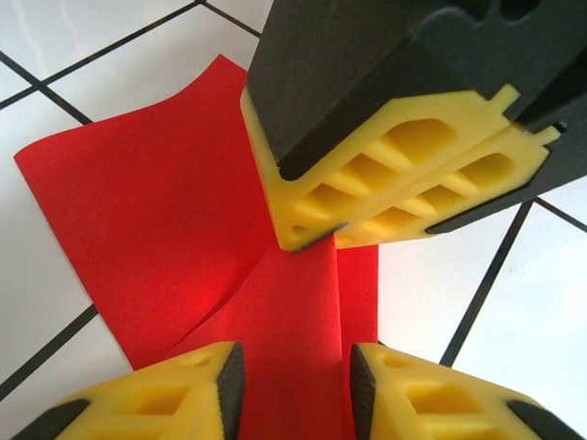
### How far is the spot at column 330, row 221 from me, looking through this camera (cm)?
That's 8.7 cm.

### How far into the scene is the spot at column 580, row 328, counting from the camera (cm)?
The depth is 13.6 cm.

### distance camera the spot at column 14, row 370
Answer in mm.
Maybe 109 mm.

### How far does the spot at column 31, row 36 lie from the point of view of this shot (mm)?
It's roughly 182 mm from the lens.

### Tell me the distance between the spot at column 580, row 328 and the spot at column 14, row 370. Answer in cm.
Looks like 18.8 cm.

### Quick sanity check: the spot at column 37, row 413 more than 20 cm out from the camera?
no

